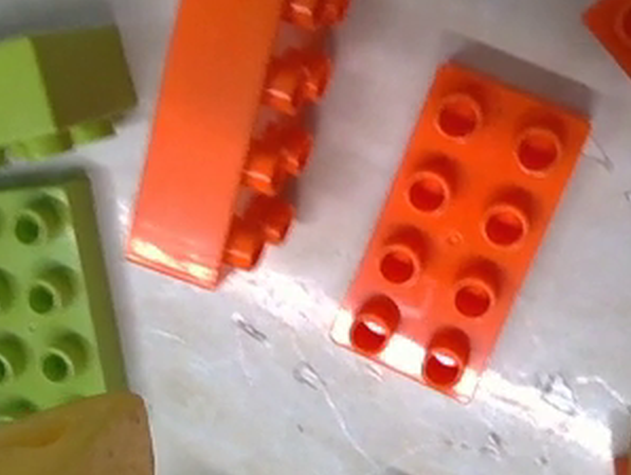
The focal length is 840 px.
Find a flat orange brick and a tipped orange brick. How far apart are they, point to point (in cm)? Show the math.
Flat orange brick: at (466, 217), depth ≈ 16.4 cm
Tipped orange brick: at (217, 111), depth ≈ 14.8 cm
Difference in the image plane ≈ 5.0 cm
Depth difference = 16.4 - 14.8 = 1.6 cm
Straight-line distance = √(difference in the image plane² + depth difference²) = √(5.0² + 1.6²) = 5.2 cm
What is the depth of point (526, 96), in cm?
15.9
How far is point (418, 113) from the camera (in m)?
0.173
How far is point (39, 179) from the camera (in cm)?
19.4
